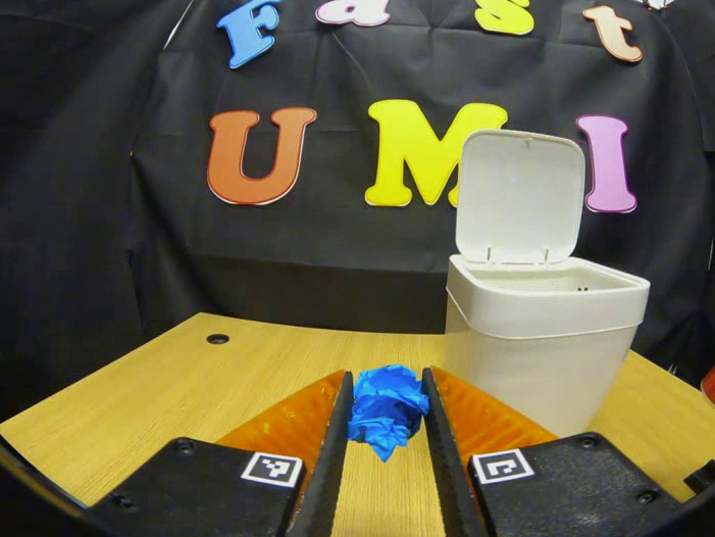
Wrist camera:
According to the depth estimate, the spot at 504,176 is 360 mm from the camera.
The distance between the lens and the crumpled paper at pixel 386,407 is 121 mm.
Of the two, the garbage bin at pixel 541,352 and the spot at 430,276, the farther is the spot at 430,276.
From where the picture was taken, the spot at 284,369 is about 574 mm away.
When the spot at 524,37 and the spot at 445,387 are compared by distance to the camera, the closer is the spot at 445,387.
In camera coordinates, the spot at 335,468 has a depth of 84 mm.
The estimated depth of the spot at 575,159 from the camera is 336 mm.
